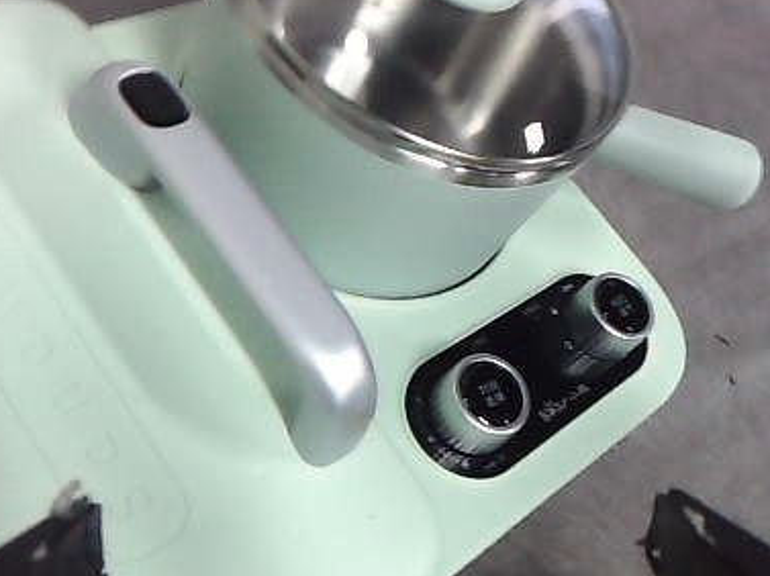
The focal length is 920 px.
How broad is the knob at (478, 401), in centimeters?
~3.6 centimeters
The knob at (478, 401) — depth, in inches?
~13.2 inches
